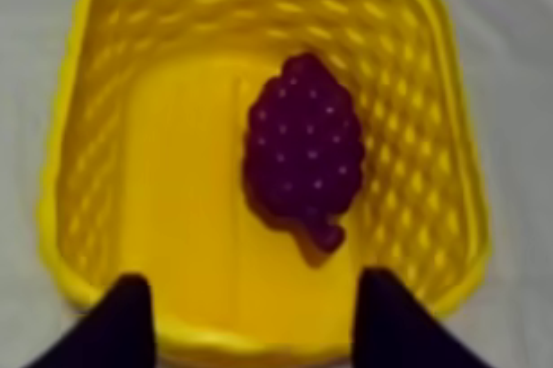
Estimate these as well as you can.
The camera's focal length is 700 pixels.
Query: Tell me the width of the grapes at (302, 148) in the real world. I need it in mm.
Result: Approximately 61 millimeters.
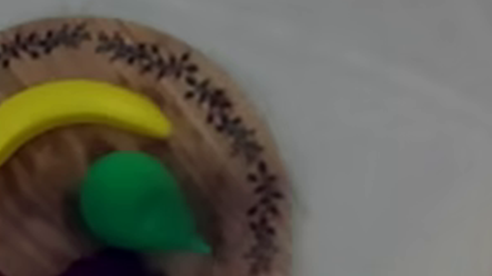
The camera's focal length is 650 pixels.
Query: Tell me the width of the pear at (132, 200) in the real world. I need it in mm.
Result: Approximately 65 millimeters.
